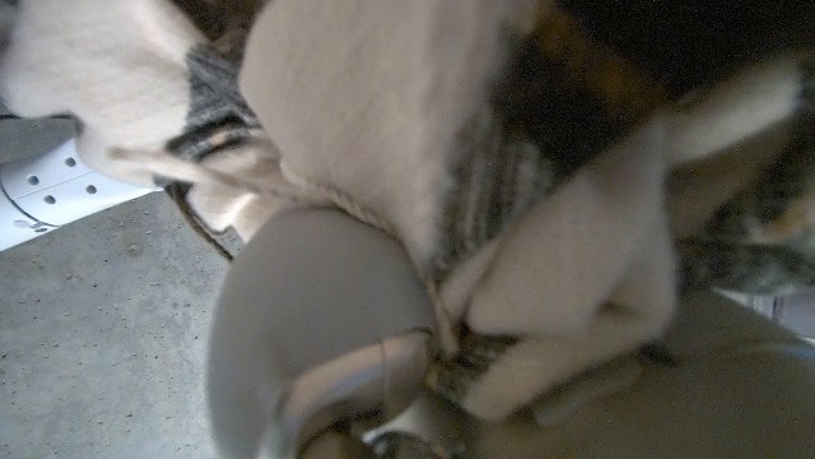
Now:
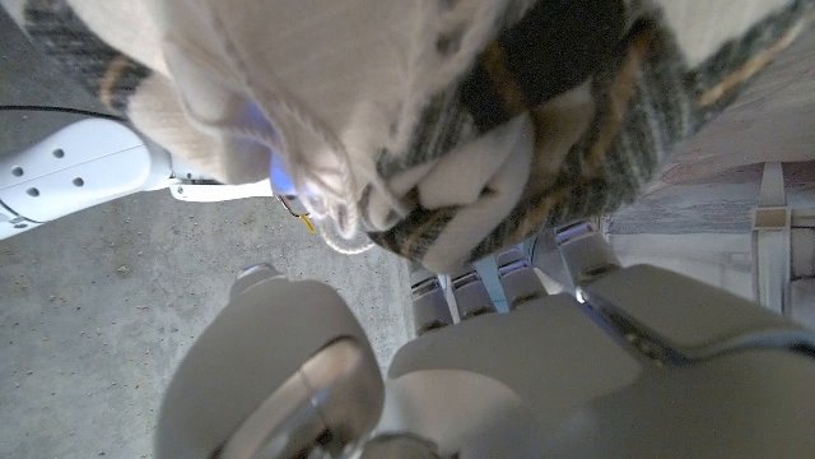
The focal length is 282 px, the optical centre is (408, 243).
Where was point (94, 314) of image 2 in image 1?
[110, 291]
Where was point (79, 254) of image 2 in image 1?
[90, 234]
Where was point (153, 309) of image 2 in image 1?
[165, 285]
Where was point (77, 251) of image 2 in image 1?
[87, 231]
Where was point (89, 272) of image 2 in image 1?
[101, 251]
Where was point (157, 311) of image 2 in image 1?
[169, 288]
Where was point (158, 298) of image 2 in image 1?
[169, 276]
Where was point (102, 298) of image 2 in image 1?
[116, 276]
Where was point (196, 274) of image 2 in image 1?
[204, 252]
